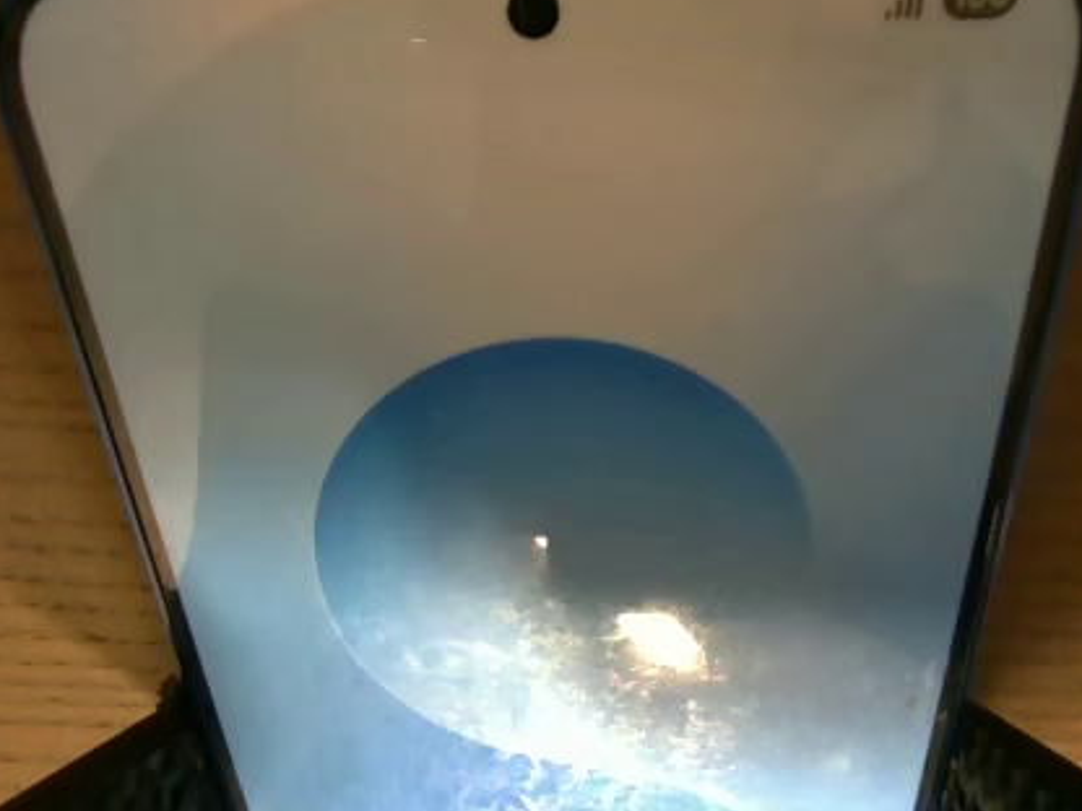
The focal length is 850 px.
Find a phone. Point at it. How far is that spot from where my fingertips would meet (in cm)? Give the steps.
Where the fingertips would meet: pixel (570, 746), depth ≈ 9.5 cm
Phone: pixel (557, 261), depth ≈ 6.3 cm
Ahead = object depth - fingertip depth = 6.3 - 9.5 = -3.2 cm
Right of the fingertips ≈ -0.1 cm
Down from the fingertips ≈ -4.7 cm
Total distance = sqrt(ahead^2 + right^2 + down^2) = sqrt((-3.2)^2 + (-0.1)^2 + (-4.7)^2) = 5.7 cm
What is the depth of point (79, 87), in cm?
5.9
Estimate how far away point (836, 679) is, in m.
0.079
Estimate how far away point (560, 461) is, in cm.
7.0
